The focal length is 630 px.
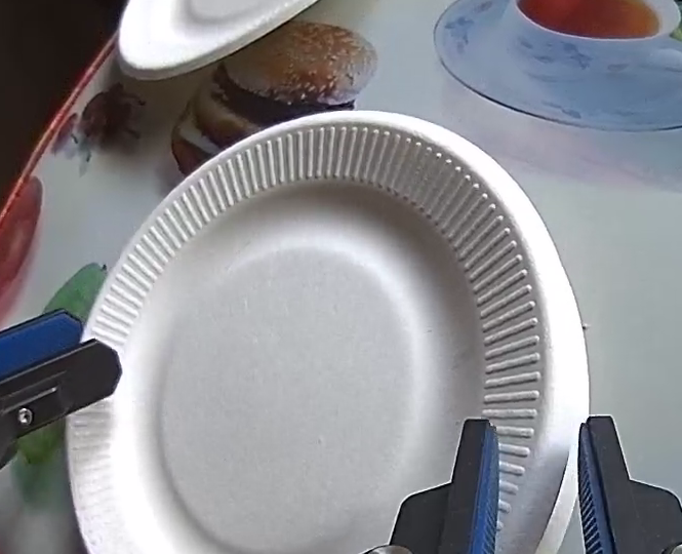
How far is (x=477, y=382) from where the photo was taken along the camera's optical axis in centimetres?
14.1

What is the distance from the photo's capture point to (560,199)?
165 millimetres

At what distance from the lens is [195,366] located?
19.4 cm

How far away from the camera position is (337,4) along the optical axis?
0.248 meters

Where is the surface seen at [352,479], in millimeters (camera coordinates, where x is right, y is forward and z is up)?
(1, 154, -51)

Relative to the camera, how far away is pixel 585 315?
150 mm

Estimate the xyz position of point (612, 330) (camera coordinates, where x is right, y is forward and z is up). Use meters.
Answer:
(0.066, 0.144, -0.014)

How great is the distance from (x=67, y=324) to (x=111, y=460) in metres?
0.059

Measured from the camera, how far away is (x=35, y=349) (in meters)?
0.217

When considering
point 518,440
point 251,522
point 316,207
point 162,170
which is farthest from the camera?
point 162,170

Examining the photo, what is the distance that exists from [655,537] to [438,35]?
0.185m

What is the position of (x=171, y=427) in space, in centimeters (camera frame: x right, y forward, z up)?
(-5.5, 19.2, -4.6)

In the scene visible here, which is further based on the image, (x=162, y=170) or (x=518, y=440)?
(x=162, y=170)

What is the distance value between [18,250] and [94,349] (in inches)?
6.18

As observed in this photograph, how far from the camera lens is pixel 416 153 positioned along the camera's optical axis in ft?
0.551

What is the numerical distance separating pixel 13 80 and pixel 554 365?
112.7 centimetres

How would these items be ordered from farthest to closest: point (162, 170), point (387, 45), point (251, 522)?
point (162, 170), point (387, 45), point (251, 522)

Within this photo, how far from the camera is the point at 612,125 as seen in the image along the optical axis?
0.165m

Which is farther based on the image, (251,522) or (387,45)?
(387,45)

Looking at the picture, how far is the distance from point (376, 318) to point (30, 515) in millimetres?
187

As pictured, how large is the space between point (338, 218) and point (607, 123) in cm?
8.3

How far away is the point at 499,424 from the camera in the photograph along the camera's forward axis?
133mm

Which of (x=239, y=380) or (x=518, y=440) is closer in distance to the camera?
(x=518, y=440)
